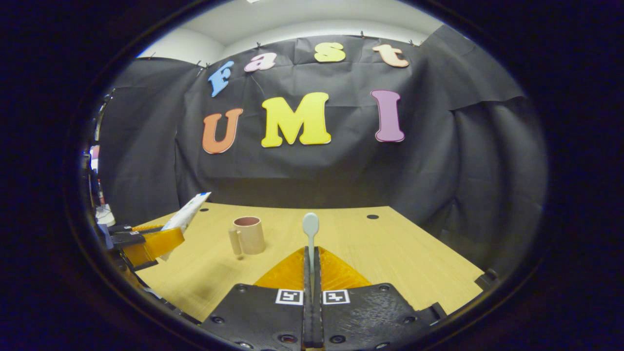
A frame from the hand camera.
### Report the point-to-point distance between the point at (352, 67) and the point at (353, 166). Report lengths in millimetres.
Approx. 655 millimetres

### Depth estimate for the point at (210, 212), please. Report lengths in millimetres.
Approx. 659 millimetres

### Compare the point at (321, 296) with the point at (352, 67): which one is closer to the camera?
The point at (321, 296)

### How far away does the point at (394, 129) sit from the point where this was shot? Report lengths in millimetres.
Approx. 628 millimetres

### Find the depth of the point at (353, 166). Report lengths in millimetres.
Approx. 707 millimetres

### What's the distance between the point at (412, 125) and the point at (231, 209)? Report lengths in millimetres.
Approx. 1038 millimetres

